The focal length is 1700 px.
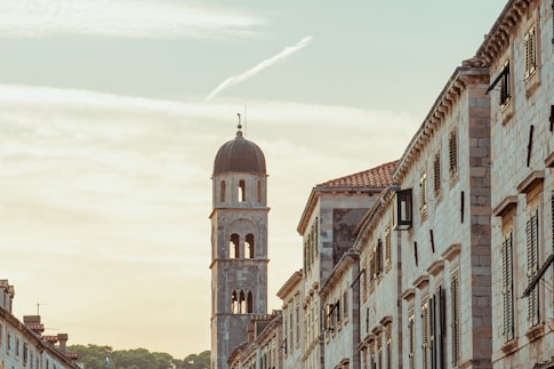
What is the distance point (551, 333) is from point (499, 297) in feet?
13.5

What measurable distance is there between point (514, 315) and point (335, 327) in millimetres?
27439

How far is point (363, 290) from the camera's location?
4868 centimetres

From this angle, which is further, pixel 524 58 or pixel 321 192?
pixel 321 192

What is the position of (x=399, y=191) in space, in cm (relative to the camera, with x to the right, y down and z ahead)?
(285, 16, 3979)

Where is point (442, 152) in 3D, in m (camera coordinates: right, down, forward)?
(3.32, -0.64, 34.32)

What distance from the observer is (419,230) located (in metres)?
37.7

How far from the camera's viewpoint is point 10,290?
78.8 metres

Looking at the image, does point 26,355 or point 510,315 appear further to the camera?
point 26,355

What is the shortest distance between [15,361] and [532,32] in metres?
50.5

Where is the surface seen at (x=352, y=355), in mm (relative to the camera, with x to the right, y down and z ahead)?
(2202, 5013, 49724)

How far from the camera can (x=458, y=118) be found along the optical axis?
31.9 metres

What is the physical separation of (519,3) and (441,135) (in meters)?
7.96

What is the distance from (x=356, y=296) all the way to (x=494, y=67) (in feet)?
68.6

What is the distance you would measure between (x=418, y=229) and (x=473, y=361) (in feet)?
25.2

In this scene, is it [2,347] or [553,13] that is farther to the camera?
[2,347]

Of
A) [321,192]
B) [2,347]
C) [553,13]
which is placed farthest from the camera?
[2,347]

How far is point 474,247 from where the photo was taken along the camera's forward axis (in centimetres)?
3042

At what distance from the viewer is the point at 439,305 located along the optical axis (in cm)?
3433

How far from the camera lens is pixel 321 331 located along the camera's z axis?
5804 cm

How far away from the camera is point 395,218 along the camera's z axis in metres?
40.2

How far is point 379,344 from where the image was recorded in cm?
4516

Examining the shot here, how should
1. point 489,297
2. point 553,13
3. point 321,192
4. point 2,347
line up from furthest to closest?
point 2,347, point 321,192, point 489,297, point 553,13
